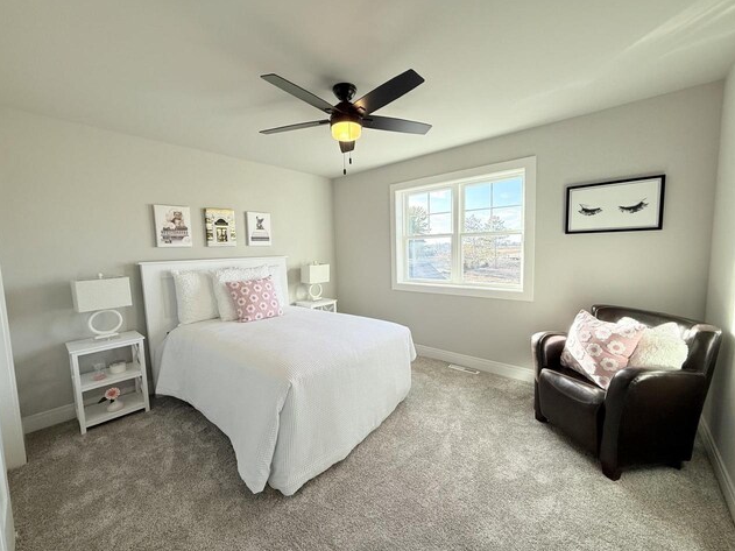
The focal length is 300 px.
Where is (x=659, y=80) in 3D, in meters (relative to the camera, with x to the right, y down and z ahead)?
(1.98, -1.32, 2.01)

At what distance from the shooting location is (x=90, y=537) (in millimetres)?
1439

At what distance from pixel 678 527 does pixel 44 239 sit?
14.5ft

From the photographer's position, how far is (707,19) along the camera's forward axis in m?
1.46

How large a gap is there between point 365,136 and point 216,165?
172 centimetres

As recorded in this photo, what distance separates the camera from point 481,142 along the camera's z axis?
121 inches

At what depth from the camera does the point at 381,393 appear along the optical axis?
2.23m

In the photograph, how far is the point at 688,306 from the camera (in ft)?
7.24

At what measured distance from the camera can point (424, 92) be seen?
2093mm

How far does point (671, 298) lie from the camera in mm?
2260

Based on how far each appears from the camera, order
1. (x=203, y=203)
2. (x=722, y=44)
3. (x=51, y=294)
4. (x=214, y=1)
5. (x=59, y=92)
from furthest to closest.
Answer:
1. (x=203, y=203)
2. (x=51, y=294)
3. (x=59, y=92)
4. (x=722, y=44)
5. (x=214, y=1)

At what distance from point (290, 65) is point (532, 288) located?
2717 mm

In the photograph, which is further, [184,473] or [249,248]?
[249,248]

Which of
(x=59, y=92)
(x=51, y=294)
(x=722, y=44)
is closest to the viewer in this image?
(x=722, y=44)

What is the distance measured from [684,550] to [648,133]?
259 centimetres

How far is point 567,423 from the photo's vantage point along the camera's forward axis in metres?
1.96

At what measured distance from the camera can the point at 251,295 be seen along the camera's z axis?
286 centimetres

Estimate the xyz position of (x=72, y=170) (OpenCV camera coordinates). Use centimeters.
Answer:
(-245, -87, 248)

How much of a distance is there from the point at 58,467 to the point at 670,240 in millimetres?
4520

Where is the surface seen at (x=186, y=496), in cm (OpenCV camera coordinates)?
(-101, 124, 167)

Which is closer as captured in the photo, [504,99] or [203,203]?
[504,99]

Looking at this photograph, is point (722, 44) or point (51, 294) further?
point (51, 294)

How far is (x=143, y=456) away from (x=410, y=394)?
2072 mm
